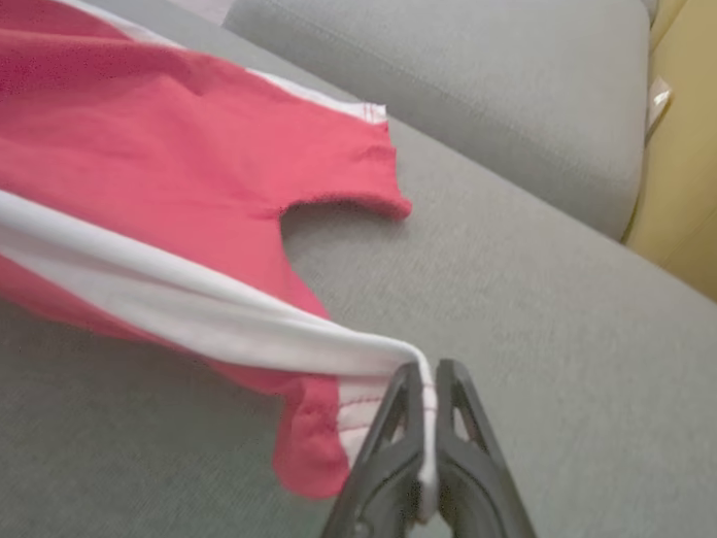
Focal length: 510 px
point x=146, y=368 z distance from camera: 22.5 centimeters
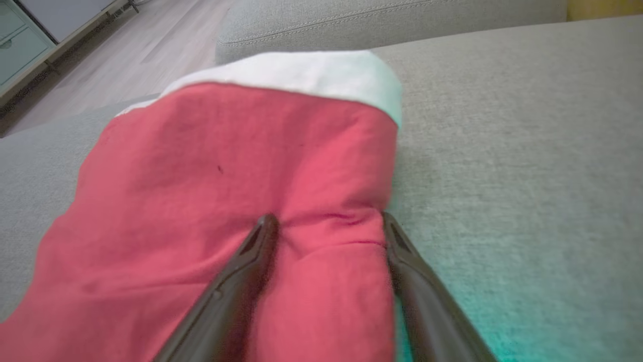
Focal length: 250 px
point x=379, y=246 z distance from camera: 8.3 centimeters
